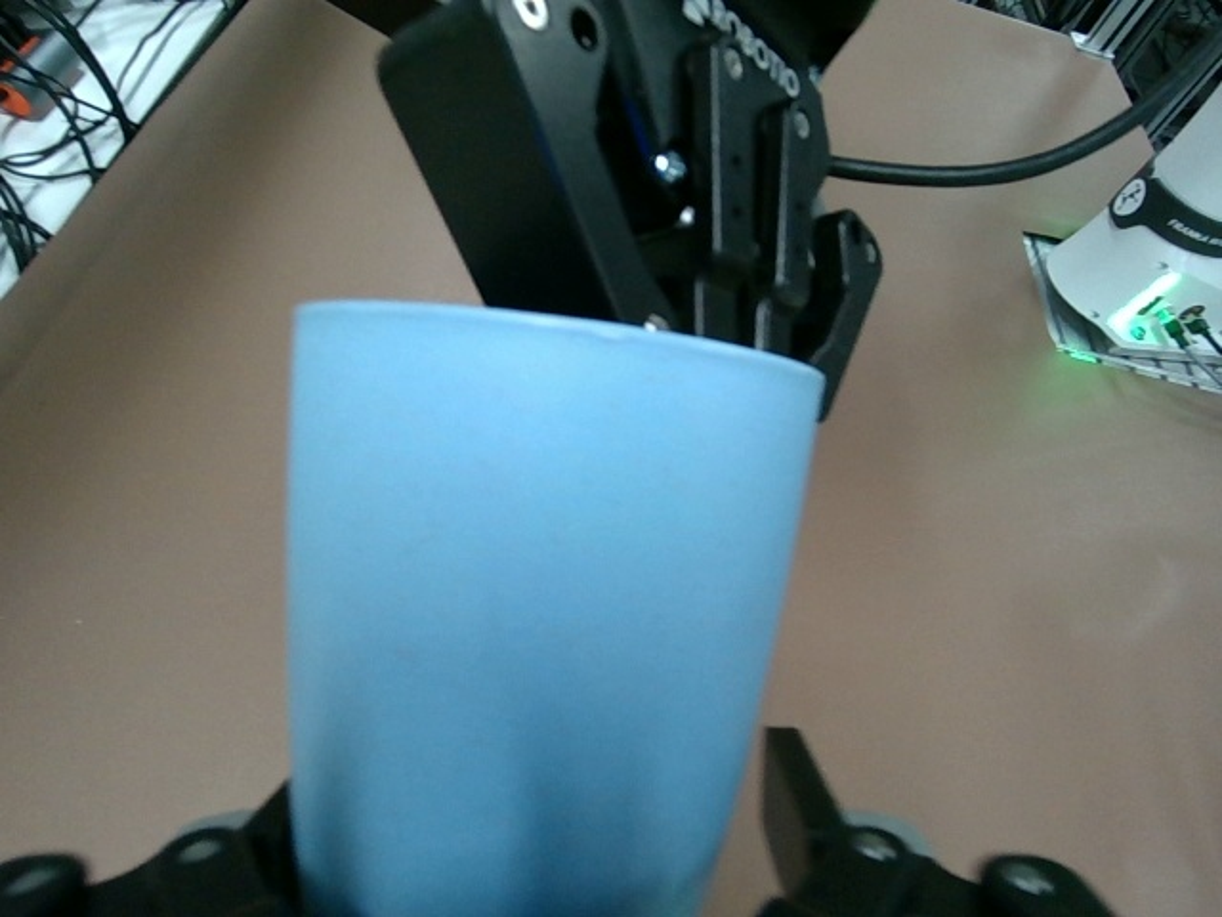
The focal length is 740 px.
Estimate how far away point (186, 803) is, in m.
0.413
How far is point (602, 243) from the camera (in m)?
0.124
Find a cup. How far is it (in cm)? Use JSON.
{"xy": [545, 507], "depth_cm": 9.6}
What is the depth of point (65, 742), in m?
0.417
